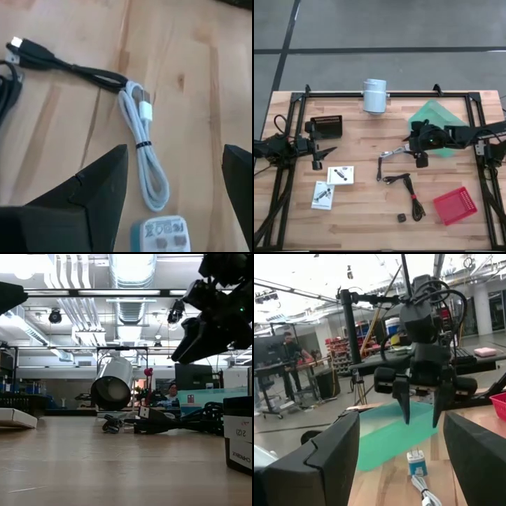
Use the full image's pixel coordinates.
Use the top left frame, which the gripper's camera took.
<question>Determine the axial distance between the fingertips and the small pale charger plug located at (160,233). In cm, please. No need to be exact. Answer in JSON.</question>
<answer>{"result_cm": 3}</answer>
